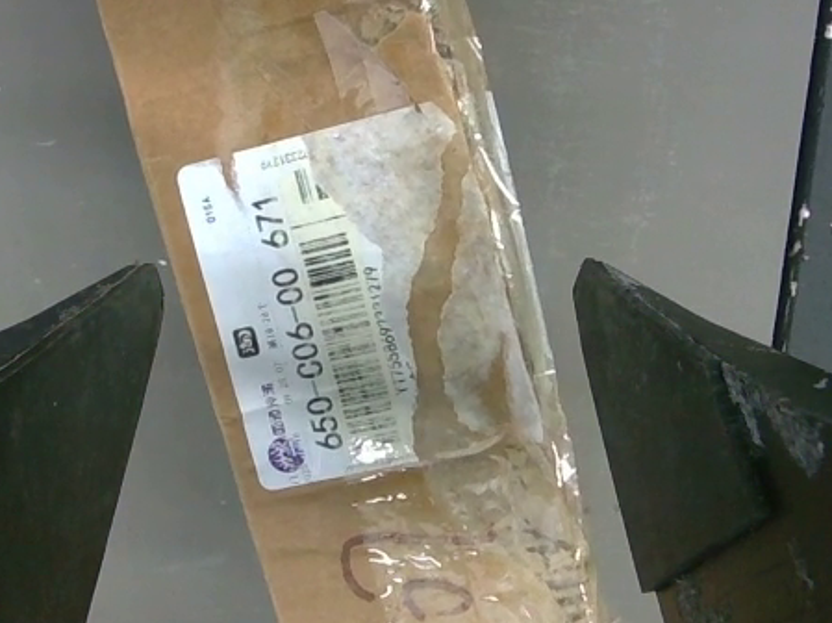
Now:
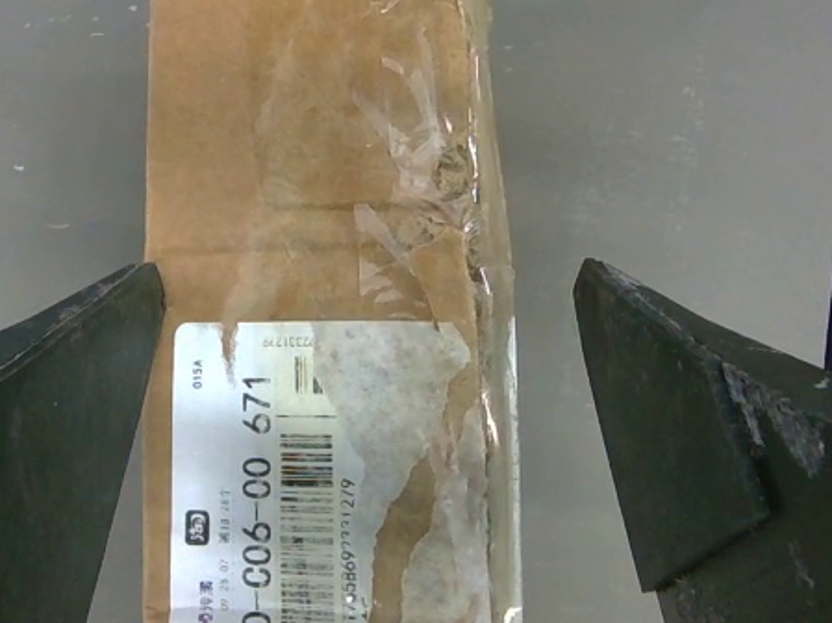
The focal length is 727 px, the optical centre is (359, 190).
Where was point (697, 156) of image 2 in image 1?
[671, 17]
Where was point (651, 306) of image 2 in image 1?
on the gripper
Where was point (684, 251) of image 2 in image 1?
[659, 113]
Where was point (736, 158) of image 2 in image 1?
[710, 15]
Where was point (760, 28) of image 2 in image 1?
out of view
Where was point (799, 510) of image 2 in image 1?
on the gripper
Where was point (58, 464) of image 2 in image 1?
on the gripper
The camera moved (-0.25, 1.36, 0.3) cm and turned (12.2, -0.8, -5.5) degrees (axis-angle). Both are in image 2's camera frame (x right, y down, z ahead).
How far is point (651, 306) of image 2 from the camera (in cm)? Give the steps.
Same point in image 1: it moves with the camera, so can't triangulate
Estimated depth ≈ 11.5 cm
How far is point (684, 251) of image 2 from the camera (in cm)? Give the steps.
Same point in image 1: (659, 113)
Lens distortion: small
Corrected for the turn = (659, 113) rotated by (-12.2, 0.8, 5.5) degrees = (671, 298)
Disparity in y = 298 - 251 = 47 px
Pixels from centre = 298 - 190 = 108 px
Depth = (focal length · move down - pixels from centre · move ahead) / disparity = (727 · 1.36 - 108 · 0.3) / 47 = (988.72 - 32.4) / 47 = 956.32 / 47 = 20.3 cm
